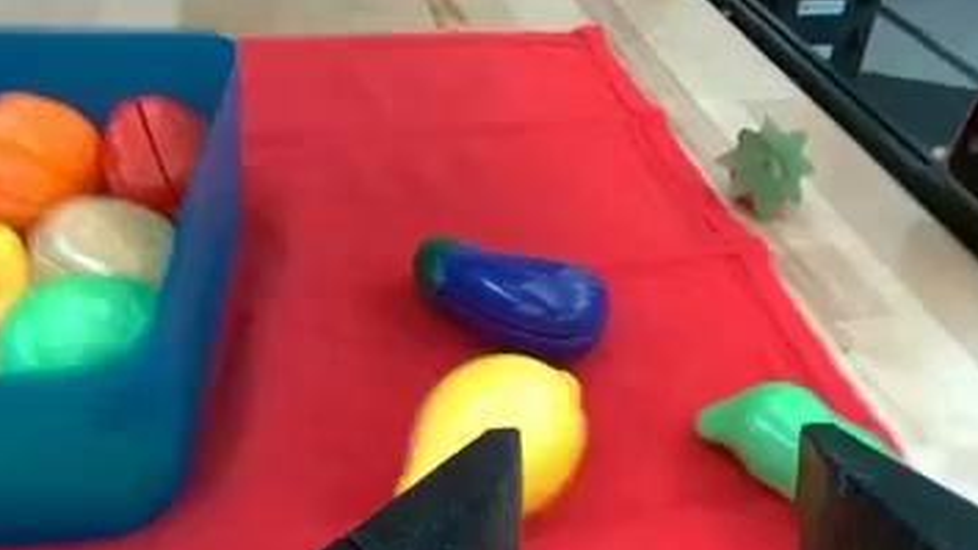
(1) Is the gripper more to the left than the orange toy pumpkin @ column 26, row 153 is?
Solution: No.
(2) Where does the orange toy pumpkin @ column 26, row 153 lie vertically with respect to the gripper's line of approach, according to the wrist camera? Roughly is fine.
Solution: Up 6 mm.
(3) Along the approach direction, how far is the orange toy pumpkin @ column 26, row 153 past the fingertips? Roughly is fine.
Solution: 200 mm.
